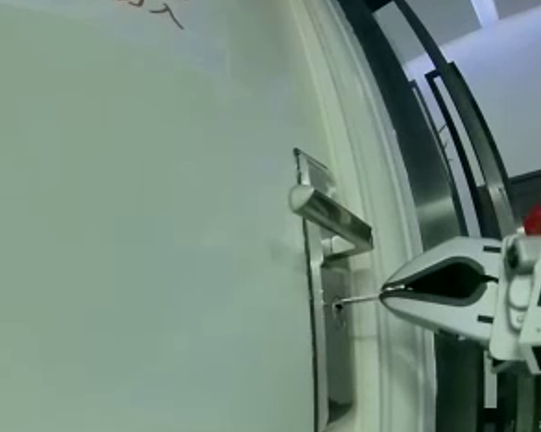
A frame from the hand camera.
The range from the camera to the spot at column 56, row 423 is 96 mm.
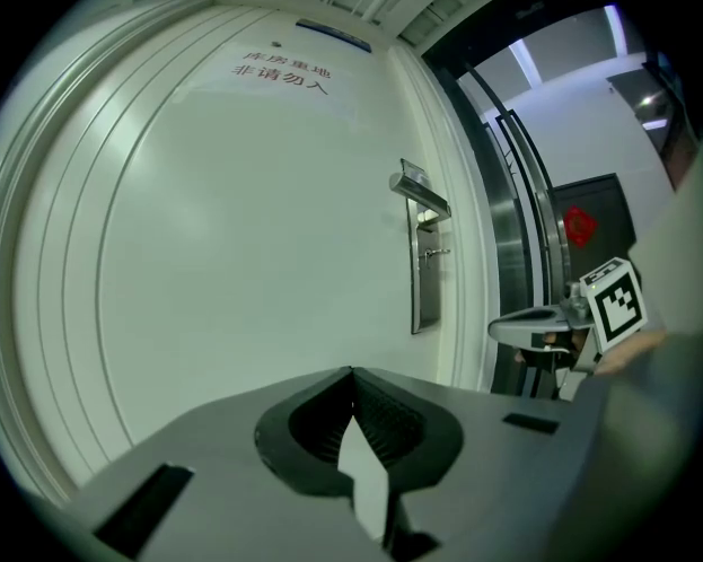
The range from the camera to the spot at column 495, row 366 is 415 mm.
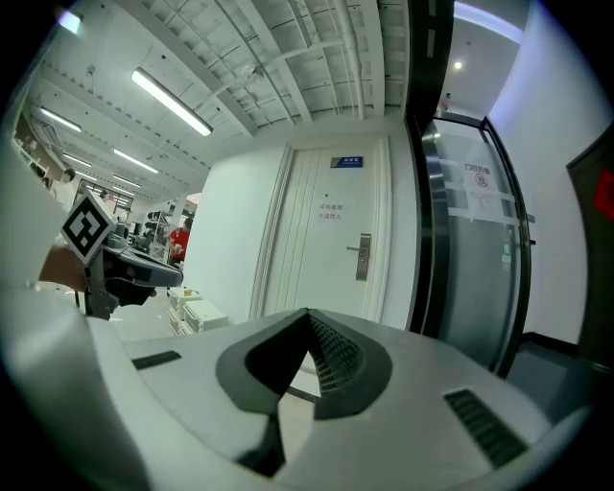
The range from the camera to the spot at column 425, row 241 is 789 mm.
